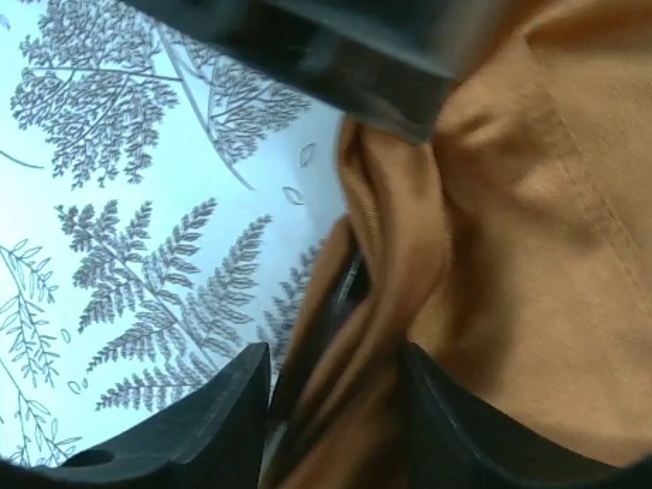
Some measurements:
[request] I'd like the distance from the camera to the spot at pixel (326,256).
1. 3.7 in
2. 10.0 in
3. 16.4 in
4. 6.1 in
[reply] 4. 6.1 in
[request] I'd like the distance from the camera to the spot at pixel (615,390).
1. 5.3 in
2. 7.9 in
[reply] 1. 5.3 in
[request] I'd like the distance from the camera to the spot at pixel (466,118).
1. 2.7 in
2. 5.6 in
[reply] 2. 5.6 in
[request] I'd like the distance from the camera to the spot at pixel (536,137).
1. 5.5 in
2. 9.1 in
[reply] 1. 5.5 in
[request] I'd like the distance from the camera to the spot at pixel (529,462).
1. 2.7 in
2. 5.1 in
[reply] 1. 2.7 in
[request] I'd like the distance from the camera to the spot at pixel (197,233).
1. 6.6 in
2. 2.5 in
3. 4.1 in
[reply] 1. 6.6 in
